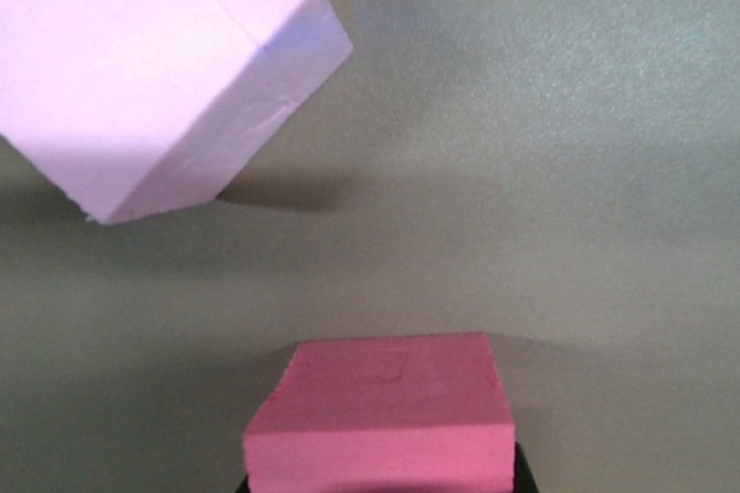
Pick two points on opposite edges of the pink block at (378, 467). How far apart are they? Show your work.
Actual size ≈ 5.8 cm
Edges: (246, 467), (512, 467)
Size in the image = 512 - 246 = 266 px
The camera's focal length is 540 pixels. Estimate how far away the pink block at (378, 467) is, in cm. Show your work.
Distance = focal length × actual size / size in the image = 540 × 5.8 / 266 = 11.8 cm
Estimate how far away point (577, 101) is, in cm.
15.8
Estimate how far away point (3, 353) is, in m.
0.172
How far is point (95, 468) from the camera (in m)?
0.182
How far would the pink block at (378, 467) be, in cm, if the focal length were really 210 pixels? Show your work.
Distance = focal length × actual size / size in the image = 210 × 5.8 / 266 = 4.6 cm
